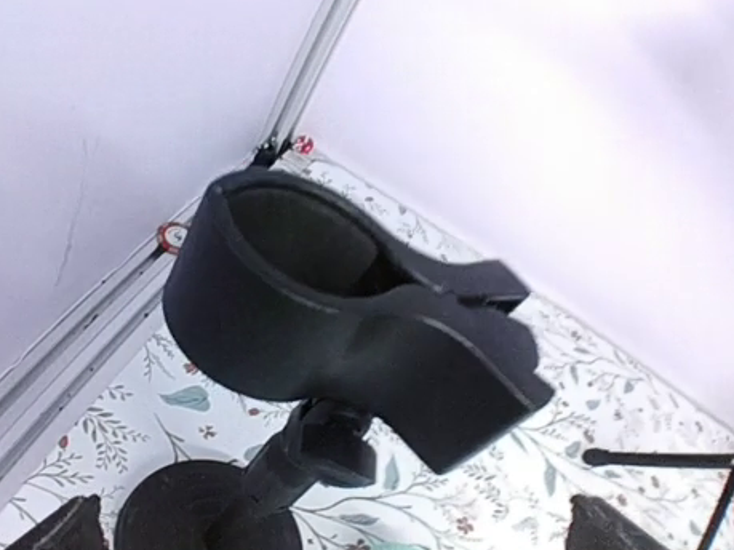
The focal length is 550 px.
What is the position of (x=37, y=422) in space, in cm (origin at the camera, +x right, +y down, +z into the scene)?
(-20.3, 9.4, 28.8)

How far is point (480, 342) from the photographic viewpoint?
0.421 ft

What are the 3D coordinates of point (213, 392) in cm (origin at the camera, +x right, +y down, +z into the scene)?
(-10.3, 8.0, 35.4)

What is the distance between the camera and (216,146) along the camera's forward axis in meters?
0.502

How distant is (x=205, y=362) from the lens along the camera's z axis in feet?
0.412

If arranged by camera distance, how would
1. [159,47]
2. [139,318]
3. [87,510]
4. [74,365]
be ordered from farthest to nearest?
[139,318], [74,365], [159,47], [87,510]

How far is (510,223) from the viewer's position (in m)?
0.627

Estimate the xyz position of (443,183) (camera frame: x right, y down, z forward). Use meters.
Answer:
(0.090, -0.107, 0.625)

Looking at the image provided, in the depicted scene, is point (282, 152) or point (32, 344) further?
point (282, 152)

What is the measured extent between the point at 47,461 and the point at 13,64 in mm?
216

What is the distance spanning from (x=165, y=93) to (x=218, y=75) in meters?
0.076

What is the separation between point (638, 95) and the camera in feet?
1.650

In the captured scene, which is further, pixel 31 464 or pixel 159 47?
pixel 159 47

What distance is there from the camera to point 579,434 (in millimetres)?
502

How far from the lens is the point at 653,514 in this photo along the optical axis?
1.545 ft

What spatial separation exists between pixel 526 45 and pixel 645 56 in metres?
0.126

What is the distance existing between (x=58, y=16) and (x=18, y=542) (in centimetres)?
21.9

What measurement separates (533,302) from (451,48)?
0.302 m

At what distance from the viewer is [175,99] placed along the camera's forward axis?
36.3 cm

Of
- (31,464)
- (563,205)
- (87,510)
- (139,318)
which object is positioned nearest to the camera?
(87,510)

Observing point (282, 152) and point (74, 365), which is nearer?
point (74, 365)

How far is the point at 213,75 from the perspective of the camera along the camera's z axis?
1.310ft

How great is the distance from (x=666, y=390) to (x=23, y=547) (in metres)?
0.732
